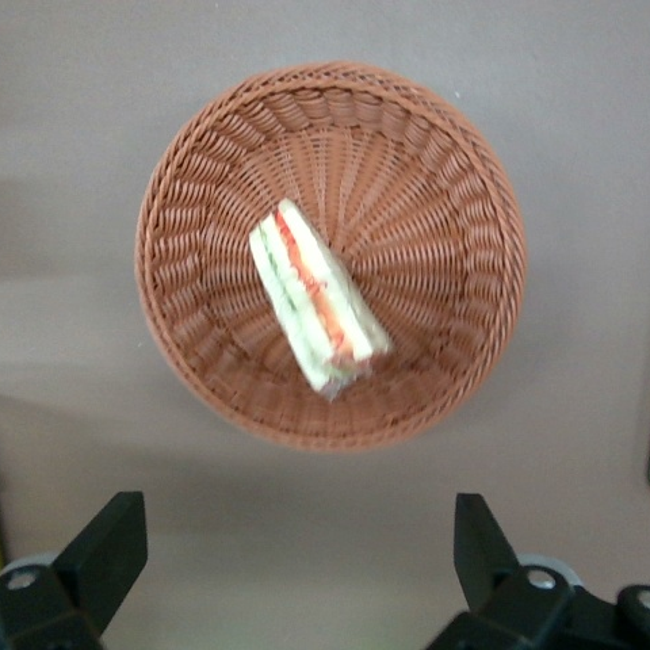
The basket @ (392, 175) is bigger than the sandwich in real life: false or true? true
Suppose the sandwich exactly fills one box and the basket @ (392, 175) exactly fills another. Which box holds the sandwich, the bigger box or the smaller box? the smaller box
